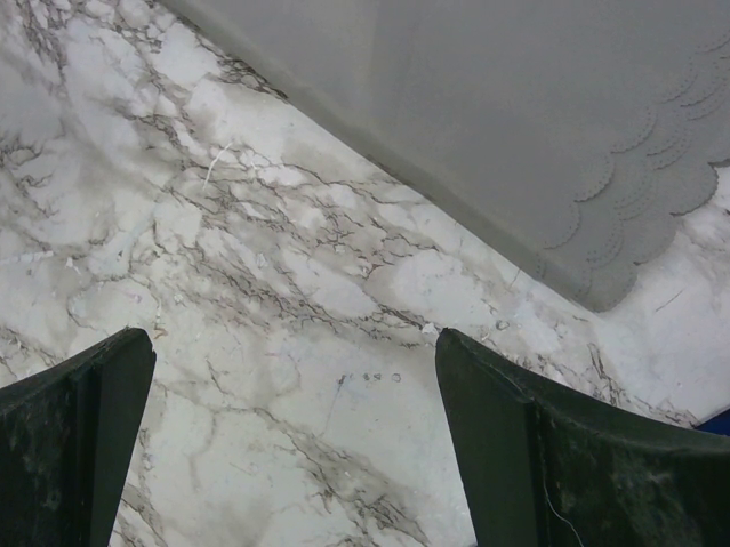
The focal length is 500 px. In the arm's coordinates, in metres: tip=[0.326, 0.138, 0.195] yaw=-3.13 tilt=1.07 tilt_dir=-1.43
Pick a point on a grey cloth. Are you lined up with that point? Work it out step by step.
Grey cloth: at (550, 110)
Going straight down, the gripper lands at: (367, 352)
Gap right in the picture: about 0.119 m
Gap up in the picture: about 0.144 m
Picture right, in the arm's axes = (cos(yaw), sin(yaw)) = (cos(-3.13), sin(-3.13)) = (-1.000, -0.012)
Picture up, in the arm's axes = (-sin(yaw), cos(yaw)) = (0.012, -1.000)
Move = gap right * picture right + gap up * picture up = 0.119 * (-1.000, -0.012) + 0.144 * (0.012, -1.000) = (-0.117, -0.145) m
Goal = tip + move = (0.326, 0.138) + (-0.117, -0.145) = (0.209, -0.007) m
Distance to move = sqrt((-0.117)^2 + (-0.145)^2) = 0.186 m
Lined up (within 0.02 m)? 0.186 >= 0.02, so no
